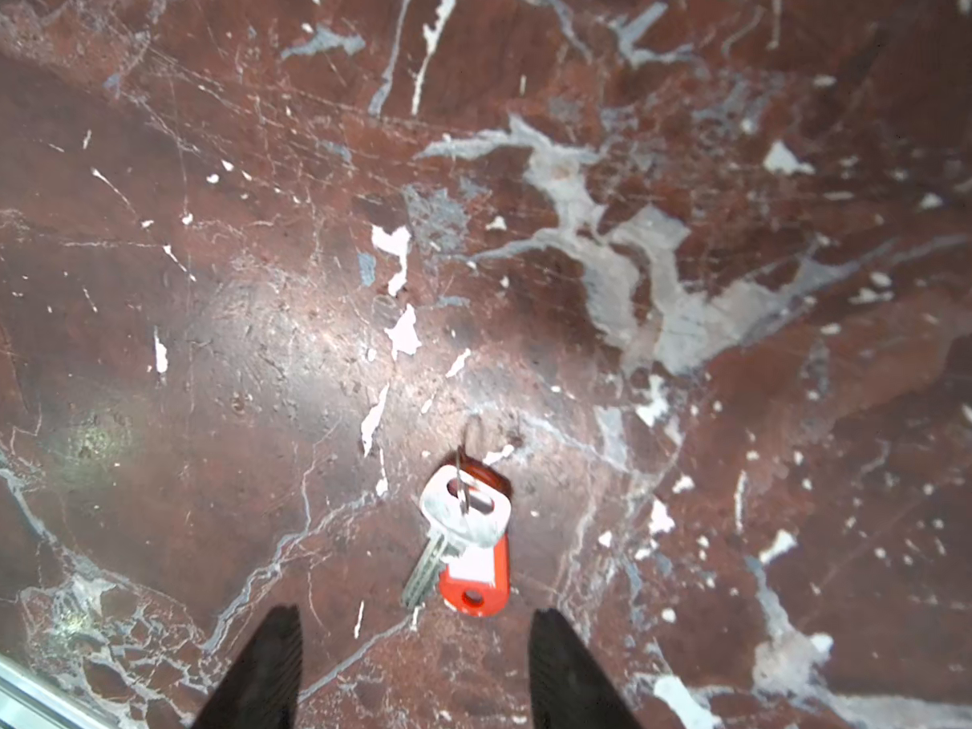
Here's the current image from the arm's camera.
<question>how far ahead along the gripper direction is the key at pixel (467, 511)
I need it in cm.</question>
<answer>Close to 5.5 centimetres.</answer>
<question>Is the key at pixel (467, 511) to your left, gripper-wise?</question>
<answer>No</answer>
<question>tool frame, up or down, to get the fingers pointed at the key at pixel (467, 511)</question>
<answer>It's down.</answer>
